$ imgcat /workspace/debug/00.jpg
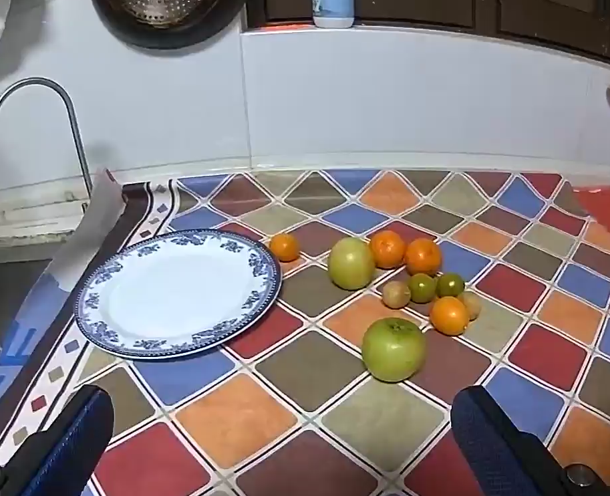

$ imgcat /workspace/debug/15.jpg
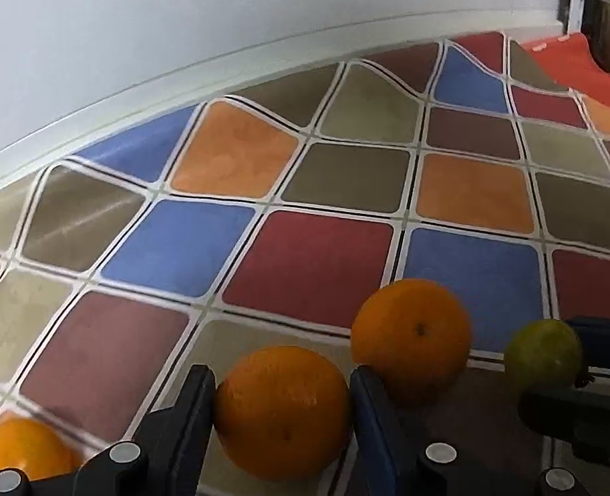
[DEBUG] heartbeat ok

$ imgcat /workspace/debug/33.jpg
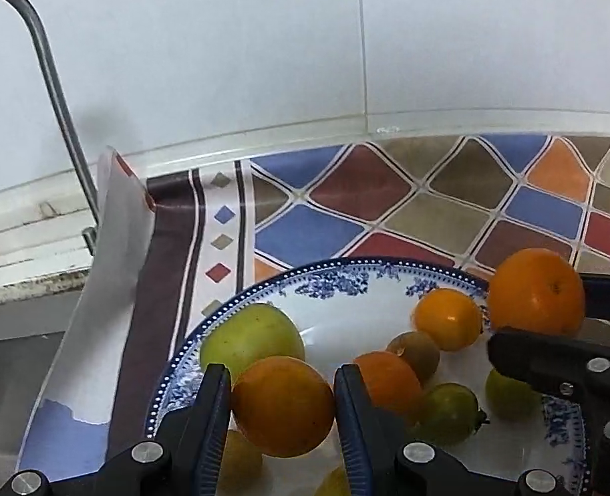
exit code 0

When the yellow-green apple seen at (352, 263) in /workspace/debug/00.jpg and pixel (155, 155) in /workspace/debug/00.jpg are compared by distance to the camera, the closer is the yellow-green apple seen at (352, 263) in /workspace/debug/00.jpg.
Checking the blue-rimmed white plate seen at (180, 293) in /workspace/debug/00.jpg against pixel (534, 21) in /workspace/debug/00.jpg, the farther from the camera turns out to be pixel (534, 21) in /workspace/debug/00.jpg.
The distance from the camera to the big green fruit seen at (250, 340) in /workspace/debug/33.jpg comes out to 174 mm.
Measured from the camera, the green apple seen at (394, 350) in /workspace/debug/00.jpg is 293 mm away.
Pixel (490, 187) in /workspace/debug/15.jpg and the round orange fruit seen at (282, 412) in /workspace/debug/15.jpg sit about 192 mm from each other.
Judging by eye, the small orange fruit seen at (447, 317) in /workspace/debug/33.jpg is 201 mm from the camera.
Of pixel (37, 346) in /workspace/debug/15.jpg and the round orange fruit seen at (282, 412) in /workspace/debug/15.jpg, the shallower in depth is the round orange fruit seen at (282, 412) in /workspace/debug/15.jpg.
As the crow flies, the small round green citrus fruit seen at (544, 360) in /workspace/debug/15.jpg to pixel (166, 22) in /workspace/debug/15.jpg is 277 mm.
